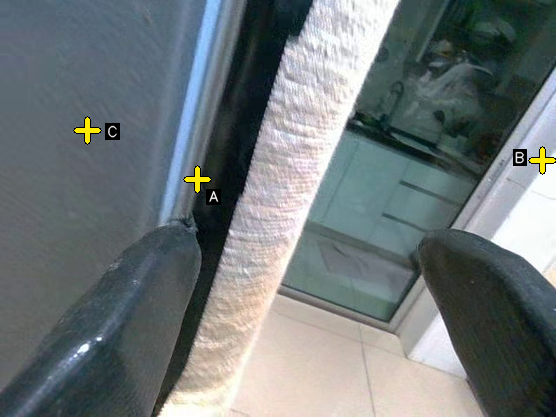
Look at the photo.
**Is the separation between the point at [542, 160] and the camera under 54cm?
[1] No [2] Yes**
1

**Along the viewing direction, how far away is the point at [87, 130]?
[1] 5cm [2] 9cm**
2

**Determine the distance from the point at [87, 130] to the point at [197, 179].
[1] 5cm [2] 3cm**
2

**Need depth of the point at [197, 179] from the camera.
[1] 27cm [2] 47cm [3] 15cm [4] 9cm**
4

